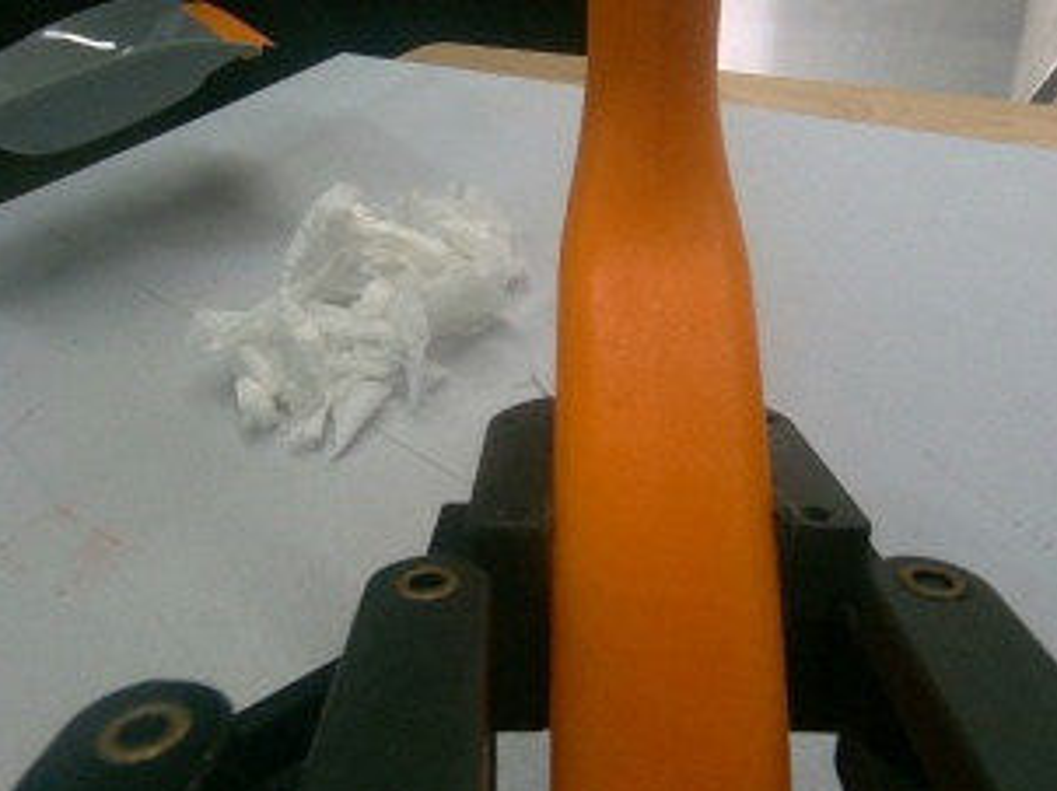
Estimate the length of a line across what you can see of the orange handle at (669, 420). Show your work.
Physical size ≈ 2.1 cm
Edges: (558, 420), (761, 420)
Size in pixels = 761 − 558 = 203 px
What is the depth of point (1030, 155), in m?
0.349
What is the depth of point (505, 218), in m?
0.387
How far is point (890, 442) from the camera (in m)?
0.235
